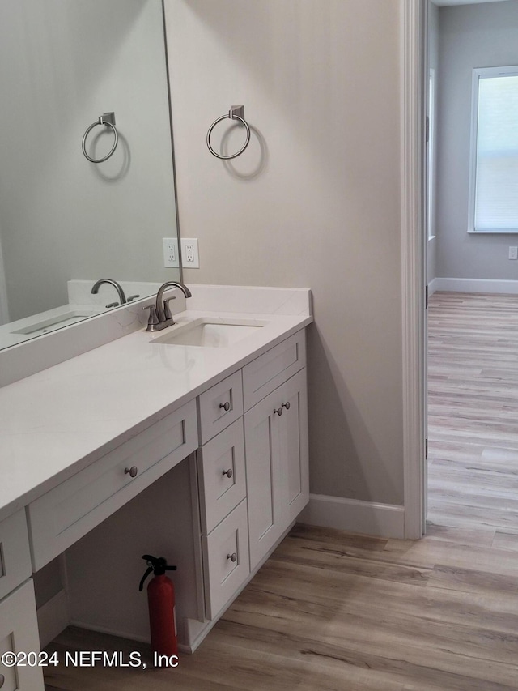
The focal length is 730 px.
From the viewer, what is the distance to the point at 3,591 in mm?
1320

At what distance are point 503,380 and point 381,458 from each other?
209cm

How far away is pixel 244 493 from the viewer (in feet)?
7.50

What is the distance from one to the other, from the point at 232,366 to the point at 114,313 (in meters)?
0.59

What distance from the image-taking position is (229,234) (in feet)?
9.26

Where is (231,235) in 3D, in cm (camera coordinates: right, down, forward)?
(-11, -42, 282)

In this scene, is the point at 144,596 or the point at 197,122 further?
the point at 197,122

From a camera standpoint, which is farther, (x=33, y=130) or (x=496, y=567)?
(x=496, y=567)

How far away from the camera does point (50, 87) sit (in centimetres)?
216

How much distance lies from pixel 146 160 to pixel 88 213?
440 millimetres

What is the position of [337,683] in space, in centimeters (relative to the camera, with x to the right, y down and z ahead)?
(21, 92, 200)

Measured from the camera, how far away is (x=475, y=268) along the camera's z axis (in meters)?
7.27

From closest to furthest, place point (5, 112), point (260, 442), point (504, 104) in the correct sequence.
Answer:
point (5, 112), point (260, 442), point (504, 104)

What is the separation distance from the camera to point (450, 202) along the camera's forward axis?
7.23 metres

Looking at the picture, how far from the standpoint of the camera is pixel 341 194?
263 cm

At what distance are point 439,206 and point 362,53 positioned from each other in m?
5.00

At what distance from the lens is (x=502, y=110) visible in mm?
6918

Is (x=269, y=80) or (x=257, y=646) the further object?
(x=269, y=80)

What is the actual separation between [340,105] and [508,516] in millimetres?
1694

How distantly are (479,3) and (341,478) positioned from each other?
18.0 feet

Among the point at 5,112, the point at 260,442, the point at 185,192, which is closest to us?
the point at 5,112

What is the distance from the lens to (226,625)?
2.28 m

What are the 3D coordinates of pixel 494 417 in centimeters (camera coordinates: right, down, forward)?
(127, 39, 394)
